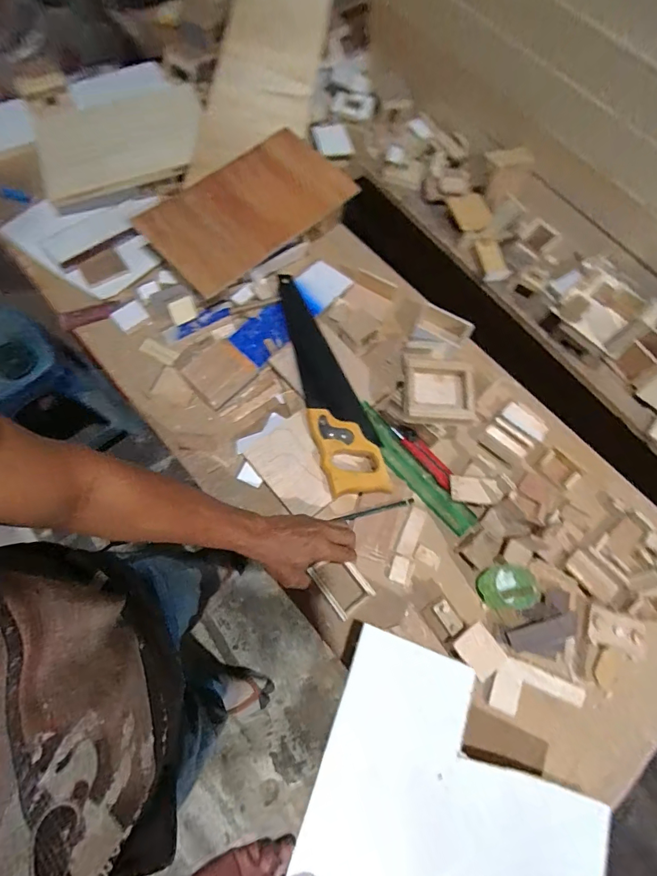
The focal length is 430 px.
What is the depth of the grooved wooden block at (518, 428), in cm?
68.4
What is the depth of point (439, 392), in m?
0.619
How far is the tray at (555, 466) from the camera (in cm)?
67.5
